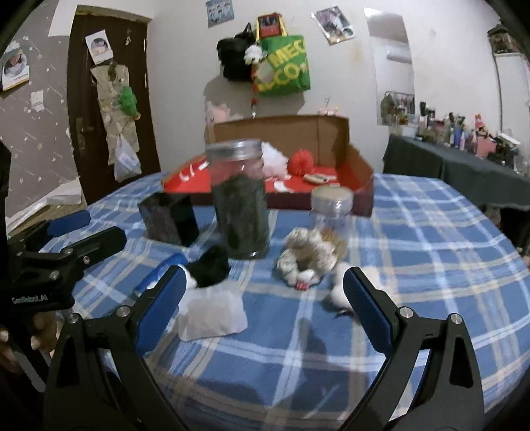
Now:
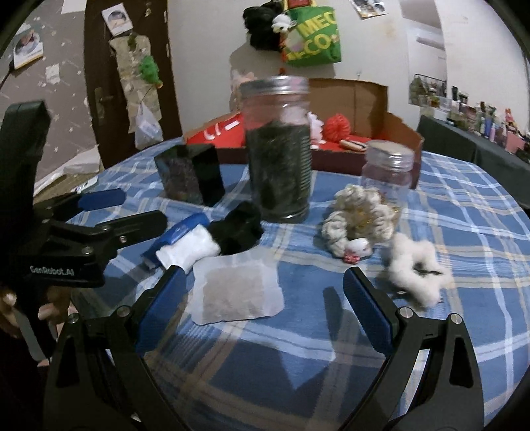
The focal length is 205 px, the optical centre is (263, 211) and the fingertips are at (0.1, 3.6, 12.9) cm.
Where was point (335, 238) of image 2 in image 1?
[286, 271]
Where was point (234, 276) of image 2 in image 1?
[209, 304]
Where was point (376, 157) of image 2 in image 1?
[319, 205]
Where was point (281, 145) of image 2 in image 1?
[241, 198]
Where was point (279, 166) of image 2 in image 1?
[240, 215]
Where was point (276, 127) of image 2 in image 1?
[236, 184]
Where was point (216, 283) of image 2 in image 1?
[195, 310]
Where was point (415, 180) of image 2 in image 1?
[369, 210]
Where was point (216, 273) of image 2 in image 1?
[195, 302]
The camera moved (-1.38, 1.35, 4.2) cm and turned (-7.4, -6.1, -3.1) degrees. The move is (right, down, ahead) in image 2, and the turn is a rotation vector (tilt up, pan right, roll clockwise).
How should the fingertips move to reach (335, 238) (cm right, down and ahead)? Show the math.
Match in image 1: (286, 271)
Lens distortion: too large to triangulate
Depth ≈ 14.5 cm
Right of the camera ≈ 5.3 cm
Down from the camera ≈ 2.0 cm
From the fingertips = (right, down, depth) - fingertips = (5.3, 2.0, 14.5) - (0.1, 3.6, 12.9) = (5.2, -1.6, 1.6) cm
Would closing now pinch that exact spot? no
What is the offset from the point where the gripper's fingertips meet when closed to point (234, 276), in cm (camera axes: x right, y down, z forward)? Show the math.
Match in image 1: (209, 304)
Lens distortion: too large to triangulate
Depth ≈ 13.5 cm
Right of the camera ≈ -2.0 cm
Down from the camera ≈ 4.5 cm
From the fingertips = (right, down, depth) - fingertips = (-2.0, 4.5, 13.5) - (0.1, 3.6, 12.9) = (-2.1, 0.9, 0.6) cm
Would closing now pinch that exact spot? maybe
